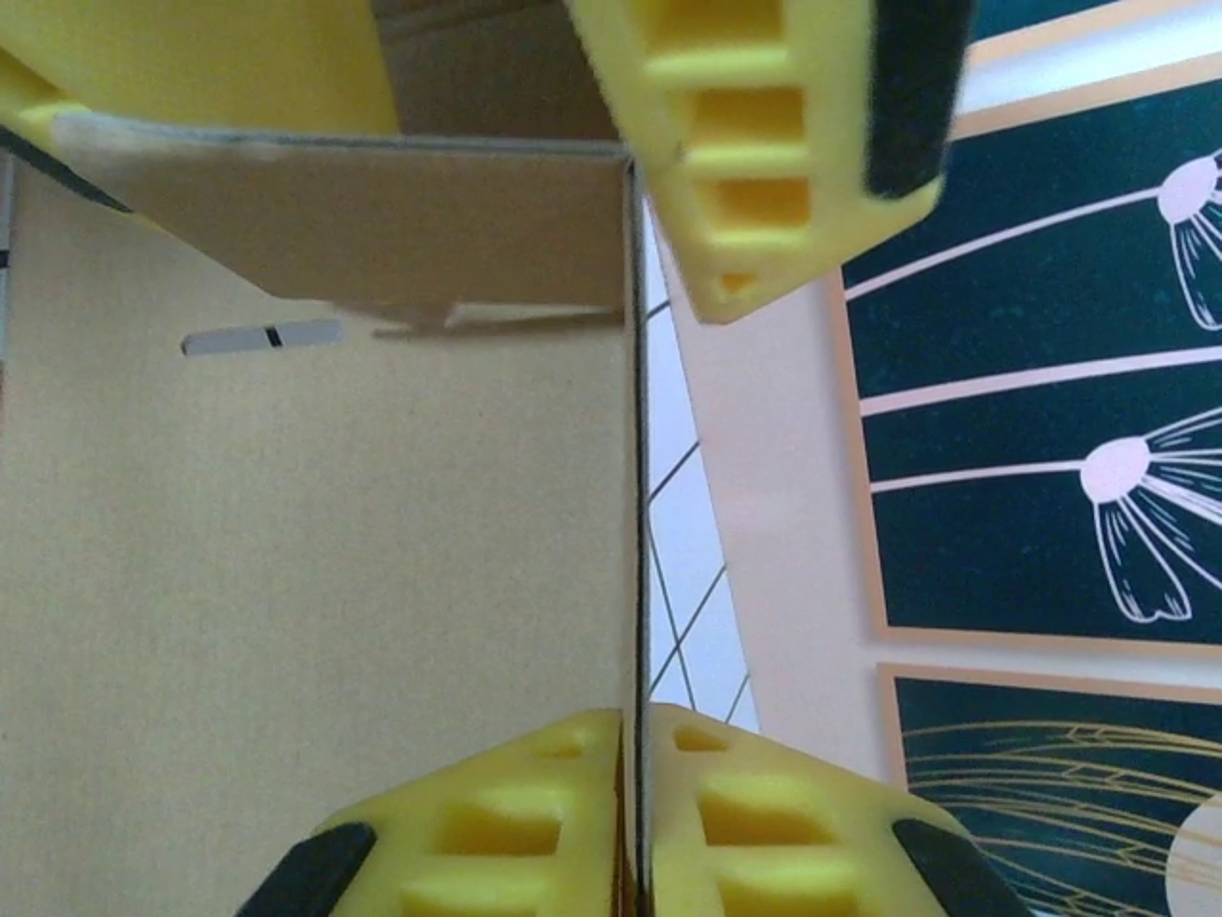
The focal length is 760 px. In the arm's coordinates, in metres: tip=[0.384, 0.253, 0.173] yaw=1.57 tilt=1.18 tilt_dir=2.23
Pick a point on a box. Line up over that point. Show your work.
Box: at (308, 574)
Spot straight below the gripper: (44, 684)
Gap right in the image ≈ 0.017 m
Gap up in the image ≈ 0.023 m
Image right, in the arm's axes = (cos(yaw), sin(yaw)) = (cos(1.57), sin(1.57)) = (0.001, 1.000)
Image up, in the arm's axes = (-sin(yaw), cos(yaw)) = (-1.000, 0.001)
Move = gap right · image right + gap up · image up = 0.017 · (0.001, 1.000) + 0.023 · (-1.000, 0.001) = (-0.023, 0.017) m
Target = tip + move = (0.384, 0.253) + (-0.023, 0.017) = (0.361, 0.270) m
Length of the move = √((-0.023)² + 0.017²) = 0.029 m
Lined up already (within 0.02 m)? 0.029 ≥ 0.02, so no
